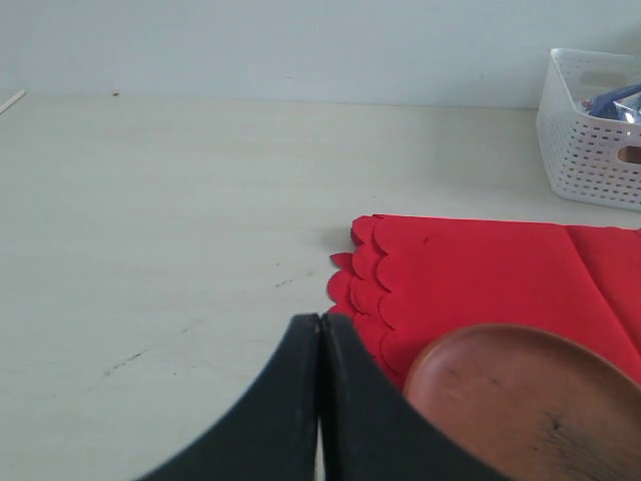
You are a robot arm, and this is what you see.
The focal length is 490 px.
Distance from camera: which is greater, the point at [32, 353] or the point at [538, 204]? The point at [538, 204].
From where this photo was taken, how far away is the point at [99, 217] (centimetres)? Around 42.6cm.
Please report the distance between the lens and the point at [132, 463]. (Unit: centimetres) Around 25.8cm.
Which is nearest the camera out of the point at [38, 433] and the point at [399, 398]? The point at [399, 398].
